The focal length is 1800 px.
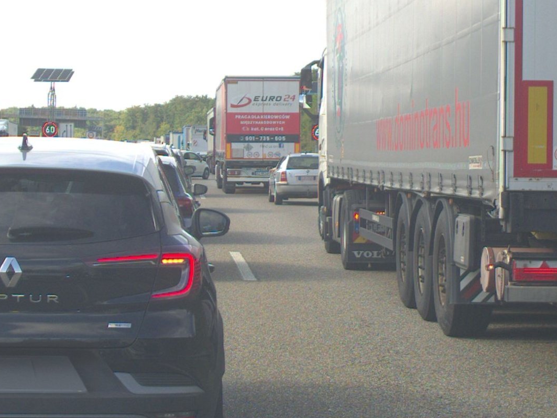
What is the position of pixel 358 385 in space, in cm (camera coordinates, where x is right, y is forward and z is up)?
(51, 1163, -113)

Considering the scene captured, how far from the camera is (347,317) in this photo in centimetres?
1624

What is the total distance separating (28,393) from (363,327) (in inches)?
325

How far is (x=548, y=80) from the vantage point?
1143cm

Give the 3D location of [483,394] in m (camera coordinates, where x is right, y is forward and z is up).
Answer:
(1.31, 11.55, -1.18)

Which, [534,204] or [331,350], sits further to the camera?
[331,350]

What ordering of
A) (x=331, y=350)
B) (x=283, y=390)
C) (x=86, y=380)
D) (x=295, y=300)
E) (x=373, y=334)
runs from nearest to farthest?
(x=86, y=380), (x=283, y=390), (x=331, y=350), (x=373, y=334), (x=295, y=300)

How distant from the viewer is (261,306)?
17260 millimetres

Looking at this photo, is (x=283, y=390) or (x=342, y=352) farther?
(x=342, y=352)

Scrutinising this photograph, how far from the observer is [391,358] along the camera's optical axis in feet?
43.3

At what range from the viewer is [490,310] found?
46.1 ft

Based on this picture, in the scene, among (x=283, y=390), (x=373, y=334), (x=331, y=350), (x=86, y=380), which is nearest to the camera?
(x=86, y=380)

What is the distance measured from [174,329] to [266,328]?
798 cm

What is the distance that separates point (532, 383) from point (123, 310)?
17.1ft

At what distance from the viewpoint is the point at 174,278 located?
7276mm

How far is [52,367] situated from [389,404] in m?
3.95

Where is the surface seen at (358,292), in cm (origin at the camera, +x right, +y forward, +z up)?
(84, 1899, -88)

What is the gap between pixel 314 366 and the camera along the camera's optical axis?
12.5m

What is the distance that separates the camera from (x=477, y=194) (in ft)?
43.2

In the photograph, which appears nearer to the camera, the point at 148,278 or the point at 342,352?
the point at 148,278

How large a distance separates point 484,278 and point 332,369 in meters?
1.61

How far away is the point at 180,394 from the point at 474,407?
4.16 m

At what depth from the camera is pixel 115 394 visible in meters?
7.12
